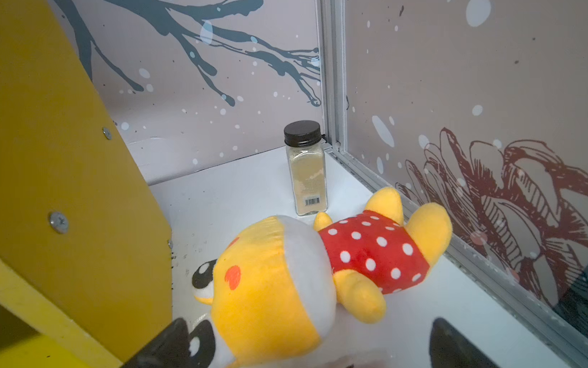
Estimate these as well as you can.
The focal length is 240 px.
### Along the viewing direction, how far away is the spot at pixel <43, 160>, in inches?
approximately 5.3 in

### From the viewpoint of this shot, is the spot at pixel <449, 102> under 4.3 in away?
no

### Which is at less depth: the spot at pixel <295, 322> or the spot at pixel <463, 278>?
the spot at pixel <295, 322>

### How far is the spot at pixel <98, 45> from where the picture was taken, in inches?
approximately 14.8 in

